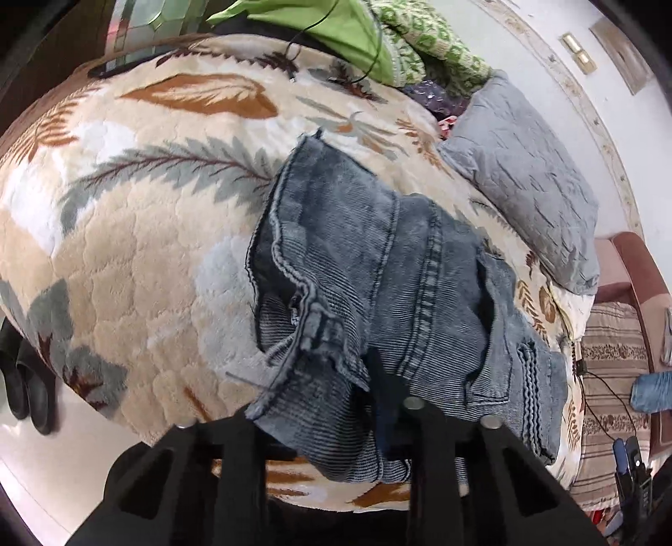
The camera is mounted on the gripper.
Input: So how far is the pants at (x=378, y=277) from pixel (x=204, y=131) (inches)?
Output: 6.8
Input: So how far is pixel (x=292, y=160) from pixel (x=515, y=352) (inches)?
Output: 11.6
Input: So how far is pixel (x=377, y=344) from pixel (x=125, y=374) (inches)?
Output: 5.1
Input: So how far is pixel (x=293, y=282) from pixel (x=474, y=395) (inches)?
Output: 5.3
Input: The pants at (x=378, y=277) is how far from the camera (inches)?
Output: 5.2
